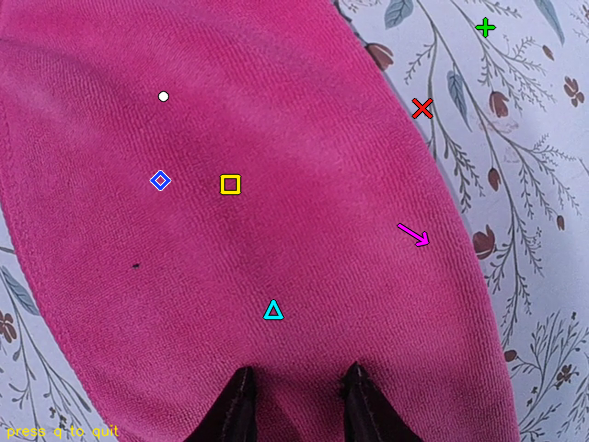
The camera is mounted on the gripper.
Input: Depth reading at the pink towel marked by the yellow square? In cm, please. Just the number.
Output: 9.3
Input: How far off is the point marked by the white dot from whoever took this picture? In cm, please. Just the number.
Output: 9.1
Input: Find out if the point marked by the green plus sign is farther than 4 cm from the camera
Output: yes
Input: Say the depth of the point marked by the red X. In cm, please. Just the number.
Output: 9.9
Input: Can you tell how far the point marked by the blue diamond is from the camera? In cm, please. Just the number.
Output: 9.1
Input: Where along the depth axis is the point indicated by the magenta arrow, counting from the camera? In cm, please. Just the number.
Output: 9.5
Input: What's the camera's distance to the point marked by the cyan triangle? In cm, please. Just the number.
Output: 9.4
